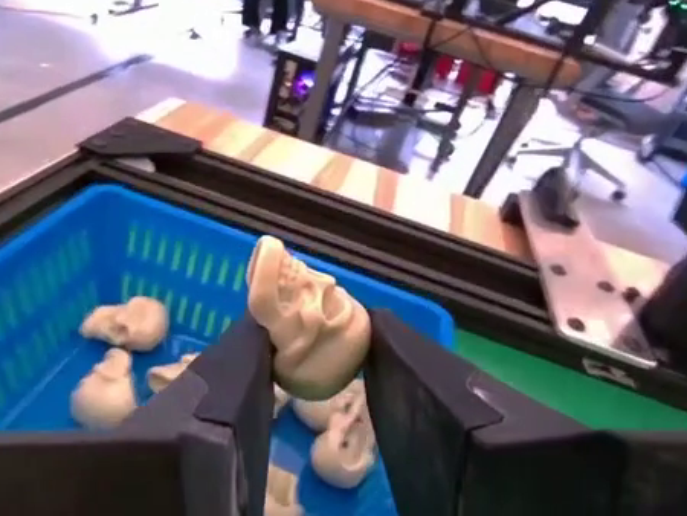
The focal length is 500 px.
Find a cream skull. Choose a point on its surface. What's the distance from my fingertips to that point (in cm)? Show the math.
Where the fingertips would meet: at (319, 332), depth ≈ 11.0 cm
Cream skull: at (315, 318), depth ≈ 9.4 cm
Ahead = object depth - fingertip depth = 9.4 - 11.0 = -1.6 cm
Right of the fingertips ≈ -0.2 cm
Down from the fingertips ≈ -0.5 cm
Total distance = sqrt(ahead^2 + right^2 + down^2) = sqrt((-1.6)^2 + (-0.2)^2 + (-0.5)^2) = 1.7 cm
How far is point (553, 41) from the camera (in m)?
1.427
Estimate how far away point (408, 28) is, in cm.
133.2
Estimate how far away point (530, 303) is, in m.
0.279
